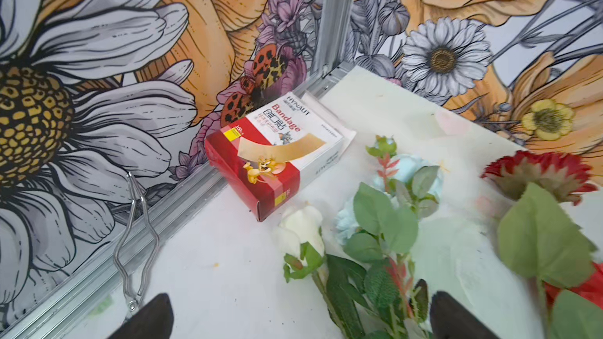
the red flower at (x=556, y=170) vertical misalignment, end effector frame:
down by 5cm
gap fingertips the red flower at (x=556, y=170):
34cm
